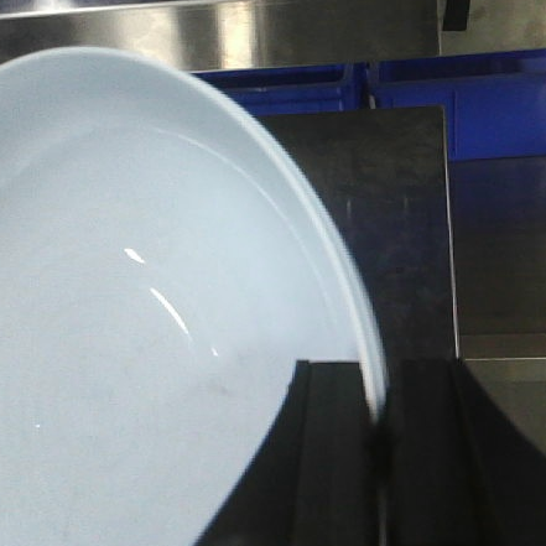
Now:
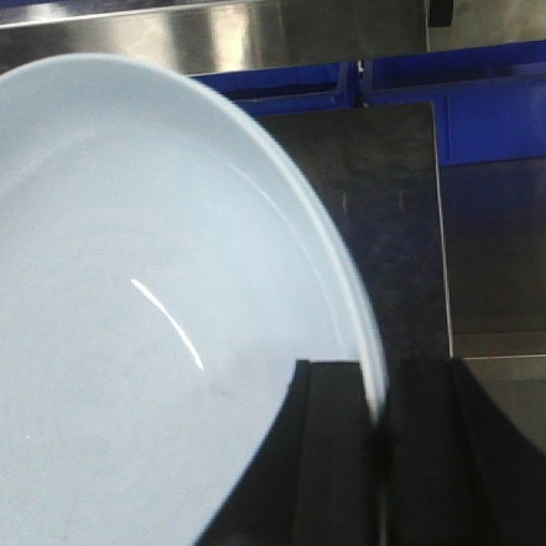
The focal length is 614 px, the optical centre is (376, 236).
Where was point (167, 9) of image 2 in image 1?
[175, 4]
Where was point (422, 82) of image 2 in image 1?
[430, 76]
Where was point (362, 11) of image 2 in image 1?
[374, 12]
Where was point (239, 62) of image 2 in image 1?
[247, 60]
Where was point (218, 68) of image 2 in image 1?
[225, 65]
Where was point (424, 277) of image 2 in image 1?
[431, 290]
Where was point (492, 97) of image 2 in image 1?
[500, 94]
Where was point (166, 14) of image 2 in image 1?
[174, 9]
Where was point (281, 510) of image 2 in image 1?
on the gripper
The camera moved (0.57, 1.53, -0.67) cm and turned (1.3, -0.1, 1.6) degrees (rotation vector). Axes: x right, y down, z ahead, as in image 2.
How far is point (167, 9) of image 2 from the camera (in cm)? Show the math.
In image 1: (175, 4)
Lens distortion: small
Corrected for the turn = (175, 4) rotated by (-1.3, 0.1, -1.6) degrees = (172, 26)
Disparity in y = 26 - 9 = 17 px
Pixels from centre = 26 - 236 = -210 px
Depth = (focal length × move down - pixels from centre × move ahead) / disparity = (614 × 1.53 - (-210) × (-0.67)) / 17 = (939.42 - 140.7) / 17 = 798.72 / 17 = 47.0 cm
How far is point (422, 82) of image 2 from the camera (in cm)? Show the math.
In image 1: (430, 76)
Lens distortion: small
Corrected for the turn = (430, 76) rotated by (-1.3, 0.1, -1.6) degrees = (427, 89)
Disparity in y = 89 - 82 = 7 px, too small to triangulate
Depth ≈ 116.2 cm
